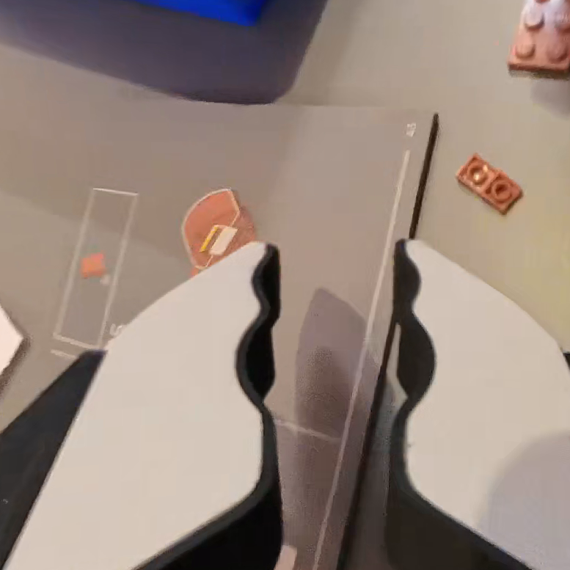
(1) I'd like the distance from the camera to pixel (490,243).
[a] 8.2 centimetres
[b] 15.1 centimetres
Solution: [b]
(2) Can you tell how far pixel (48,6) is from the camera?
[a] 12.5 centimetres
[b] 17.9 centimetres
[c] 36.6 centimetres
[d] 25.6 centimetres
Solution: [d]
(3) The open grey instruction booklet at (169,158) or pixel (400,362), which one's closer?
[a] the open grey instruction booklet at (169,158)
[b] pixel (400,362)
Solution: [b]
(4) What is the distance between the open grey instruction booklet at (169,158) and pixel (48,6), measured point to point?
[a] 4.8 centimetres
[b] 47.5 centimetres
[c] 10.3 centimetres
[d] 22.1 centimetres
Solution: [c]
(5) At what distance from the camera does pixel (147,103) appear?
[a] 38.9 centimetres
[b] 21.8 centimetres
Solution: [b]
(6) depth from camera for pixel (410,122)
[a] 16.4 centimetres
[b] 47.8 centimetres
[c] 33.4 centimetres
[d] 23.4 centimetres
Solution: [a]
